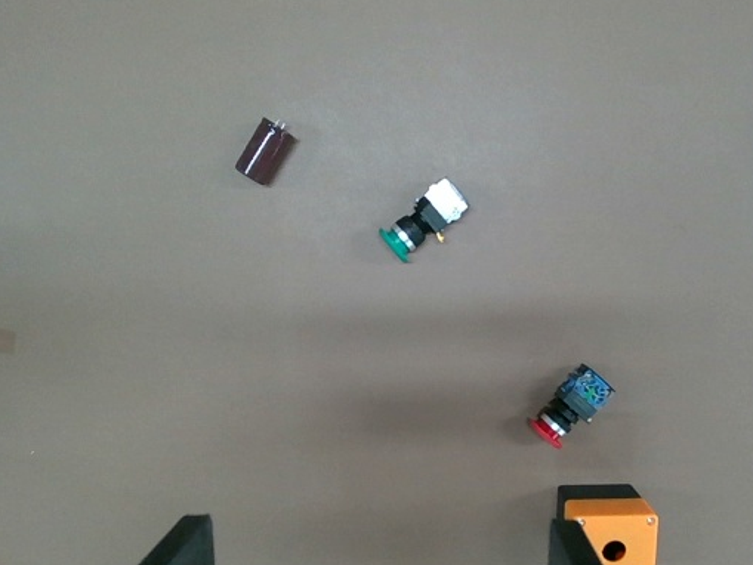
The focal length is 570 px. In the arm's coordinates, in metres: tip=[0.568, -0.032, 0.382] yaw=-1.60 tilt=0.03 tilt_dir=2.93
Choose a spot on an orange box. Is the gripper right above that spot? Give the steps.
Orange box: at (613, 531)
Where the gripper would land: (410, 328)
Offset right in the image ≈ 0.181 m
Offset up in the image ≈ -0.180 m
Image right, in the arm's axes = (cos(yaw), sin(yaw)) = (cos(-1.60), sin(-1.60)) = (-0.029, -1.000)
Image up, in the arm's axes = (-sin(yaw), cos(yaw)) = (1.000, -0.029)
Move = offset right × image right + offset up × image up = 0.181 × (-0.029, -1.000) + (-0.180) × (1.000, -0.029) = (-0.185, -0.176) m
New position = tip + move = (0.568, -0.032) + (-0.185, -0.176) = (0.383, -0.208) m
Distance to move = √((-0.185)² + (-0.176)²) = 0.255 m
Lined up (within 0.02 m)? 0.255 ≥ 0.02, so no
